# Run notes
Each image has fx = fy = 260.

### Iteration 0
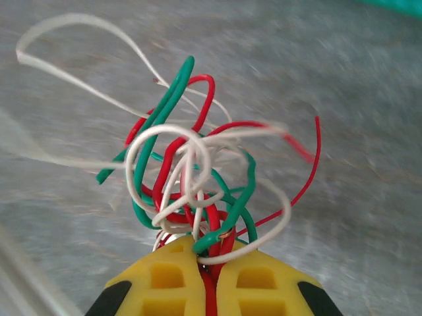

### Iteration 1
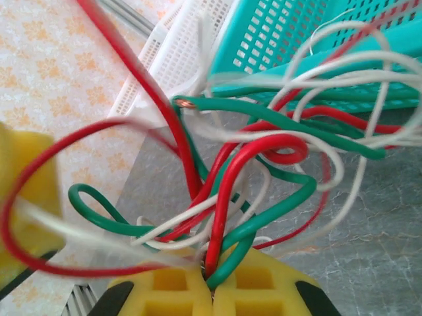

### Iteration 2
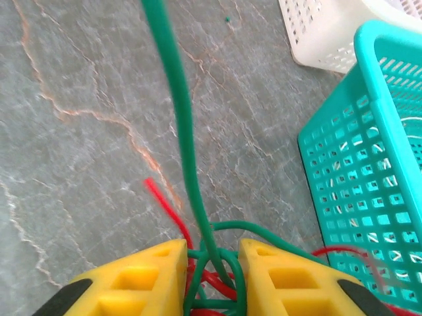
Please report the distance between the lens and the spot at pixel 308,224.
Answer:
approx. 0.224 m
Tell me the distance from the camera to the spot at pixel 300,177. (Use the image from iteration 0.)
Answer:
approx. 0.168 m
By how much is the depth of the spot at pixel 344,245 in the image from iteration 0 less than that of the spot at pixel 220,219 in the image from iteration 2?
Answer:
0.038 m
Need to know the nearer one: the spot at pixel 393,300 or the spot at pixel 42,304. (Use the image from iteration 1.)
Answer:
the spot at pixel 393,300
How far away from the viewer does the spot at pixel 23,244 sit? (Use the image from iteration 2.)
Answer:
approx. 0.140 m
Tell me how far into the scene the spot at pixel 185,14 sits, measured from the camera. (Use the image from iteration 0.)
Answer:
approx. 0.219 m
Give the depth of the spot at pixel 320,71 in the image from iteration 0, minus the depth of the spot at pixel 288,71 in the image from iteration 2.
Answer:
-0.109 m
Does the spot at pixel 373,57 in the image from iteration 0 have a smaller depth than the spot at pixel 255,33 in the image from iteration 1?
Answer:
yep
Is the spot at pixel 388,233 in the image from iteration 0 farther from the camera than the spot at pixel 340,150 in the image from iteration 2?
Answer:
nope
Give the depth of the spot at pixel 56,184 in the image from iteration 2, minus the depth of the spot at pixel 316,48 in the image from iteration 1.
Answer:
-0.138 m
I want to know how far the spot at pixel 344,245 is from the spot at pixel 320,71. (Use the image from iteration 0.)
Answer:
approx. 0.112 m
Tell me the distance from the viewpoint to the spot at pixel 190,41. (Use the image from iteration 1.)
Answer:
approx. 0.517 m
